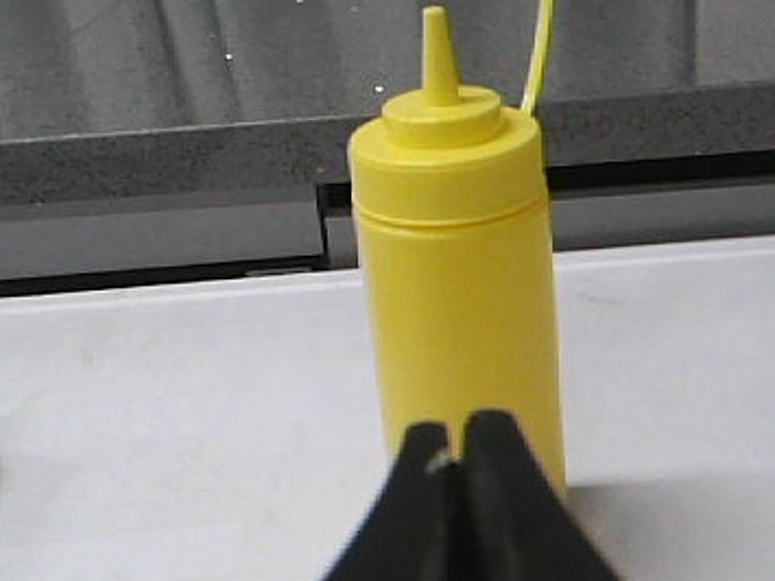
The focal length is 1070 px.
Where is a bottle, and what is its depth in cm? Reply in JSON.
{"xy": [452, 219], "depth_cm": 31.4}
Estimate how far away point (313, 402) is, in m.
0.505
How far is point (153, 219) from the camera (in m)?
0.633
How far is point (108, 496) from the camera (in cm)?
45.1
